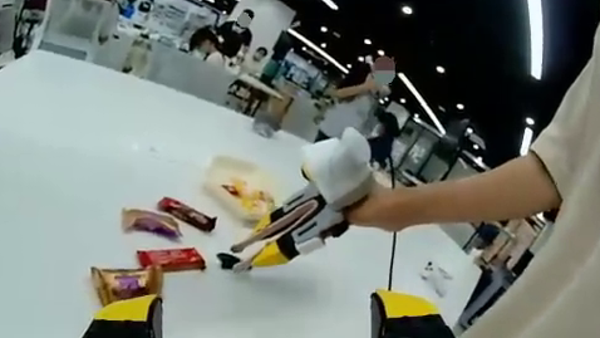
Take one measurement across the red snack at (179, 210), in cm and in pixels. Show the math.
Real span ~ 9.4 cm
Edges: (159, 201), (214, 226)
Span in the image = sqrt((214 - 159)**2 + (226 - 201)**2) = 60 px
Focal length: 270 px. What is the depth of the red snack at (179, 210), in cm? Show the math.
Depth = focal length * real span / span in the image = 270 * 9.4 / 60 = 42.3 cm
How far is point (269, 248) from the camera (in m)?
0.322
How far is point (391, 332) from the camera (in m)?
0.073
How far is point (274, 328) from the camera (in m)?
0.298
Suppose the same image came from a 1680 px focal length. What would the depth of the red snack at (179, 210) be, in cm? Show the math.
Depth = focal length * real span / span in the image = 1680 * 9.4 / 60 = 263.2 cm
